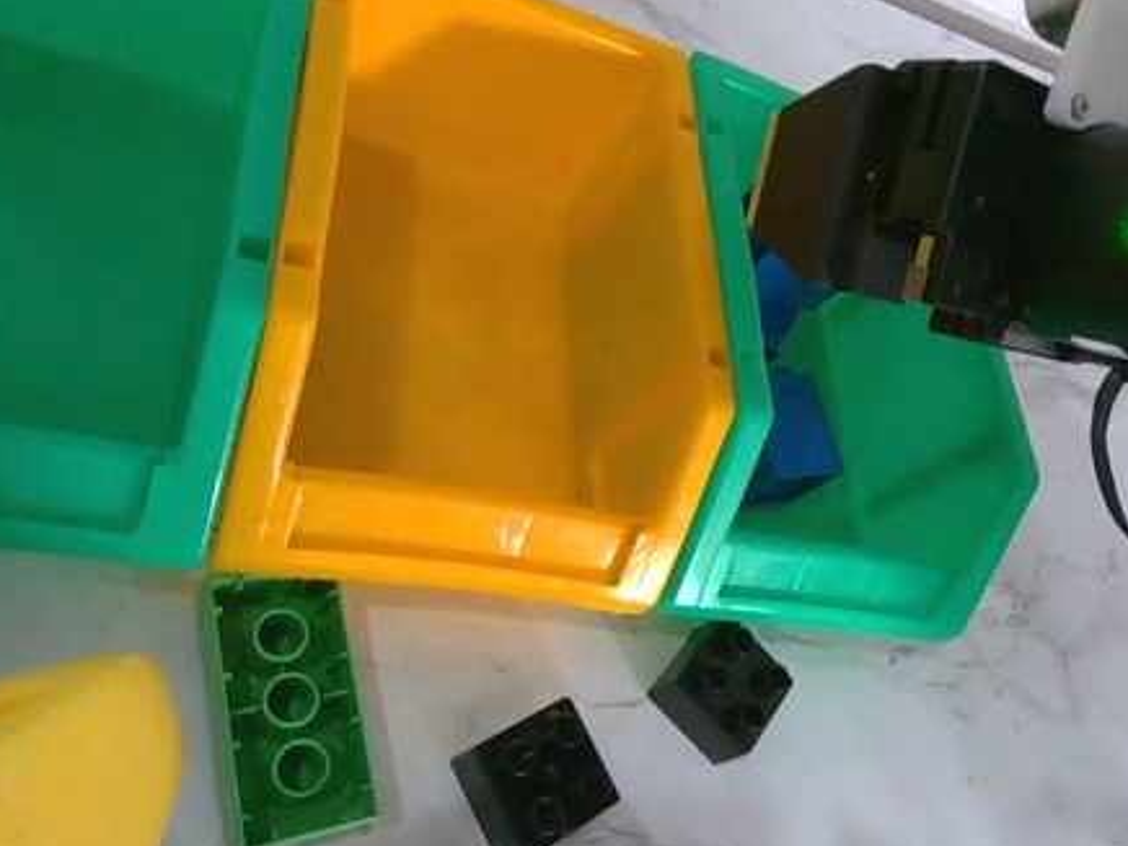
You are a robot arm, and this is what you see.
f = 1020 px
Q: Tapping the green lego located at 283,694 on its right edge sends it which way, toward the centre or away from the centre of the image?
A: away from the centre
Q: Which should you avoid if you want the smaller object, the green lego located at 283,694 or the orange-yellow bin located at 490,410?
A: the orange-yellow bin
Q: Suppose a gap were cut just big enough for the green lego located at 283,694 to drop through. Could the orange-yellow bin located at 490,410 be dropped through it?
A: no
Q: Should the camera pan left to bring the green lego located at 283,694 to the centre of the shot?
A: yes
